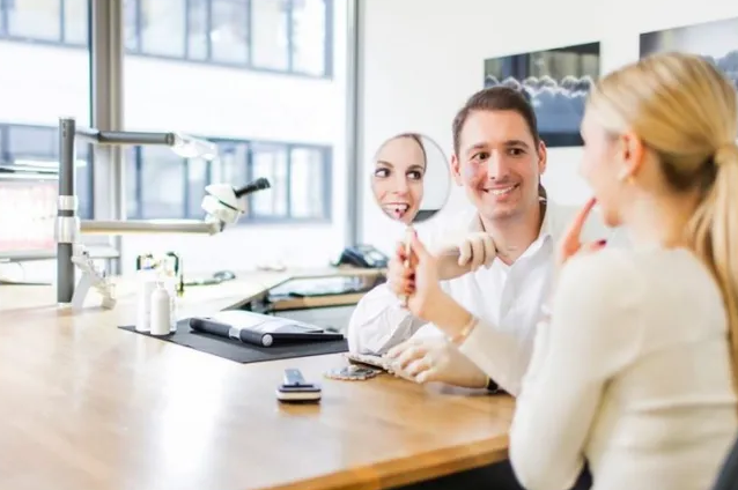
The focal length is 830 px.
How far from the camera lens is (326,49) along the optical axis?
15.6 feet

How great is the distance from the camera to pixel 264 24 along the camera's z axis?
4632 millimetres

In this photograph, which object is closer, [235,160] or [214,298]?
[214,298]

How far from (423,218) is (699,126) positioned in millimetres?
1467

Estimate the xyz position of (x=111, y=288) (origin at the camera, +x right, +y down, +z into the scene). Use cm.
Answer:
(-82, 14, 263)

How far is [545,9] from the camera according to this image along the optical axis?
348 cm

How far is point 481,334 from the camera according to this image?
129cm

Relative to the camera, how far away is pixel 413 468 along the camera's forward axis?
43.1 inches

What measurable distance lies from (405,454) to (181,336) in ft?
3.48

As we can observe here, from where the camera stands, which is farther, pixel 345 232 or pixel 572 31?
pixel 345 232

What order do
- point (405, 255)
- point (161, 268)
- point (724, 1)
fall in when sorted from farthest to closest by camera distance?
point (724, 1) > point (161, 268) > point (405, 255)

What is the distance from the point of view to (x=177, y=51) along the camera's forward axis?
14.2 ft

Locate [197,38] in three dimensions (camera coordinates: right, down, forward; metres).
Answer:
(-0.92, -1.10, 4.43)

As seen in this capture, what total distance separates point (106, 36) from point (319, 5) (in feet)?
4.69

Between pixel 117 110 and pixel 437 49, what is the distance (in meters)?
1.54

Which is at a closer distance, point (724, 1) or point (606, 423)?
point (606, 423)

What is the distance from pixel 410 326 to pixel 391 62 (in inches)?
108

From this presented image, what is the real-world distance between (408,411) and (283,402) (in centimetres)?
21

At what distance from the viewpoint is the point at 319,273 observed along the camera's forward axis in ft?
12.5

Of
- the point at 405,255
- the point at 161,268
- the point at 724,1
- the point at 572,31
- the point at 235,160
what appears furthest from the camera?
the point at 235,160

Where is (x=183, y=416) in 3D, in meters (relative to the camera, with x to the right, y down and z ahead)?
(-0.29, 0.27, 1.31)

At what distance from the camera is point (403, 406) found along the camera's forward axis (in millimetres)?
1396

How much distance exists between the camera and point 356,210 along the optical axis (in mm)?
4582
